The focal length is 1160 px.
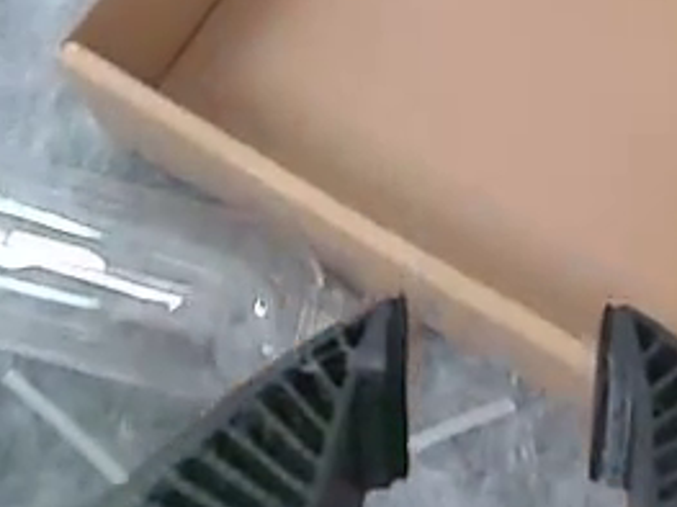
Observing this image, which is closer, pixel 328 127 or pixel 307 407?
pixel 307 407

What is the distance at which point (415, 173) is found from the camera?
0.997 ft

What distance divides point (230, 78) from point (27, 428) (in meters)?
0.099

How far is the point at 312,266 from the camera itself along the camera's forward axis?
0.965ft

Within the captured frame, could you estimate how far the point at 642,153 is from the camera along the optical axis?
11.86 inches

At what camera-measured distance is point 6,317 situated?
299mm

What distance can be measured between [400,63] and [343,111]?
0.021 metres

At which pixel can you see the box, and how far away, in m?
(549,50), 0.313 m

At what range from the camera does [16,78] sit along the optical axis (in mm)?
321

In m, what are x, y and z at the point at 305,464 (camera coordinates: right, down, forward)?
(-0.003, 0.019, 0.111)

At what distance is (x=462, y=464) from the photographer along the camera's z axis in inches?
11.00

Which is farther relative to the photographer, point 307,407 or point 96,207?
point 96,207

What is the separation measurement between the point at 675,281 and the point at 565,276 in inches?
1.12

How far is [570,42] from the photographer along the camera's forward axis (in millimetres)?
313

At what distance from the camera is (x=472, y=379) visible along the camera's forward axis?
28.5cm

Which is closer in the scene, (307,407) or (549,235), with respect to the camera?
(307,407)

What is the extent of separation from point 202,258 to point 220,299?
11 millimetres

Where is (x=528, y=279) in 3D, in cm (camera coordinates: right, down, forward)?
(4.8, 0.7, 29.4)
